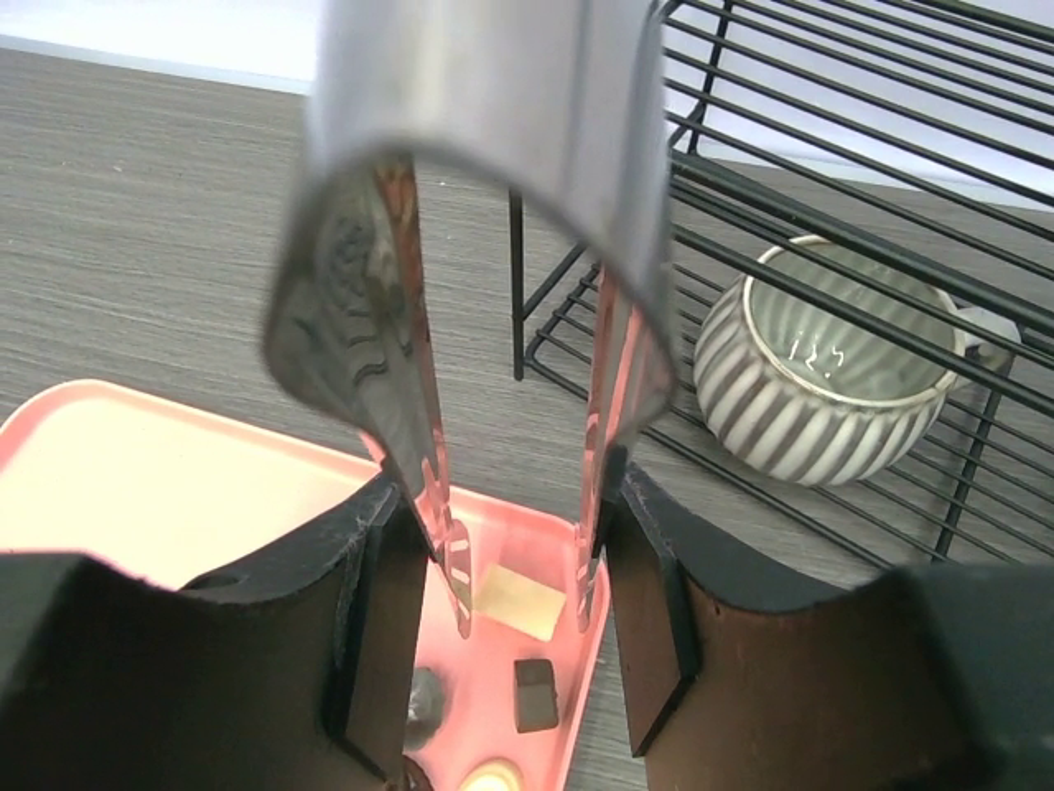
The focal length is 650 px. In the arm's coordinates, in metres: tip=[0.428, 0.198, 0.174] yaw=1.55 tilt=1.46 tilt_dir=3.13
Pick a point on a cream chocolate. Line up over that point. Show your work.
Cream chocolate: pixel (524, 600)
Where the gripper would land: (528, 629)
Error right in the picture ≈ -0.002 m
Error up in the picture ≈ 0.012 m
Picture right, in the arm's axes = (cos(yaw), sin(yaw)) = (cos(1.55), sin(1.55)) = (0.021, 1.000)
Picture up, in the arm's axes = (-sin(yaw), cos(yaw)) = (-1.000, 0.021)
Move = error right × picture right + error up × picture up = -0.002 × (0.021, 1.000) + 0.012 × (-1.000, 0.021) = (-0.012, -0.002) m
Target = tip + move = (0.428, 0.198) + (-0.012, -0.002) = (0.416, 0.196) m
Distance to move = √((-0.012)² + (-0.002)²) = 0.012 m
Lined up before the move (within 0.02 m)? 0.012 < 0.02, so yes
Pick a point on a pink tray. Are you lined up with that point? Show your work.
Pink tray: pixel (149, 495)
Where the gripper would land: (528, 629)
Error right in the picture ≈ -0.183 m
Error up in the picture ≈ 0.061 m
Picture right, in the arm's axes = (cos(yaw), sin(yaw)) = (cos(1.55), sin(1.55)) = (0.021, 1.000)
Picture up, in the arm's axes = (-sin(yaw), cos(yaw)) = (-1.000, 0.021)
Move = error right × picture right + error up × picture up = -0.183 × (0.021, 1.000) + 0.061 × (-1.000, 0.021) = (-0.065, -0.182) m
Target = tip + move = (0.428, 0.198) + (-0.065, -0.182) = (0.363, 0.016) m
Distance to move = √((-0.065)² + (-0.182)²) = 0.193 m
Lined up (within 0.02 m)? 0.193 ≥ 0.02, so no
